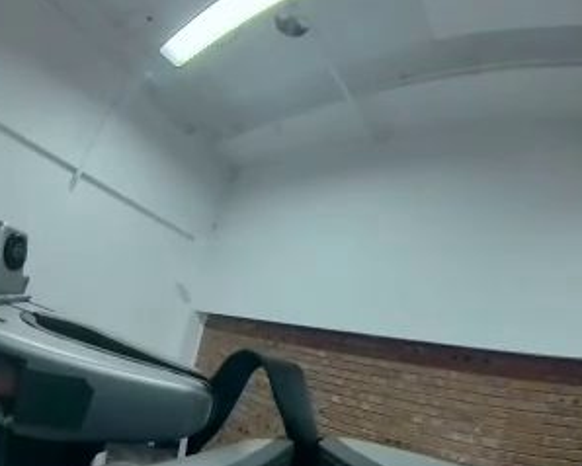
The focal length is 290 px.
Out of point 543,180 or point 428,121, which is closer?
point 543,180

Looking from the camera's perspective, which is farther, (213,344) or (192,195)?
(192,195)

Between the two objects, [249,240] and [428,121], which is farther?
[249,240]

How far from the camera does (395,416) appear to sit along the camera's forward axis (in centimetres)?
149.2

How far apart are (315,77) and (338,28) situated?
0.426 metres

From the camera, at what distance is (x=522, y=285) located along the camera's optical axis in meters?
1.358

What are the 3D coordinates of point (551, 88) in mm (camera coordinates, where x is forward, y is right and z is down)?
(1539, 1697, -1063)

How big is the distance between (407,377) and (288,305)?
1.022 meters

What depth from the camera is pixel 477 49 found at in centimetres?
166.3

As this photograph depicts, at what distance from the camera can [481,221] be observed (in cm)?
167.3

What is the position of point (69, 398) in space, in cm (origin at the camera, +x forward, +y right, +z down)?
(7.3, -7.3, 5.0)

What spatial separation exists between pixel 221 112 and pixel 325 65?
1.124m

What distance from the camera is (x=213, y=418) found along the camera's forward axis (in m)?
0.109

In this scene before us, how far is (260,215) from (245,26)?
1604mm

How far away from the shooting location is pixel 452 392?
1.388 meters

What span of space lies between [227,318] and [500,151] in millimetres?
2653

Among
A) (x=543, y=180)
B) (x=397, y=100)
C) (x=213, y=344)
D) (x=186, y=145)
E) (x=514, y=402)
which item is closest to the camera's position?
(x=514, y=402)

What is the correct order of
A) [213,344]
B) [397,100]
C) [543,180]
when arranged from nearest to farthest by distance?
[543,180], [397,100], [213,344]

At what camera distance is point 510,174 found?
1.694m

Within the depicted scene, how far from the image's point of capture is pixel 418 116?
219.7 centimetres

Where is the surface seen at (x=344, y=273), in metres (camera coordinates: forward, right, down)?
(2.056, 0.381, 0.284)

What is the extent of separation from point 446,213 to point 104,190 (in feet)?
8.711

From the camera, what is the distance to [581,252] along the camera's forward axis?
1241mm
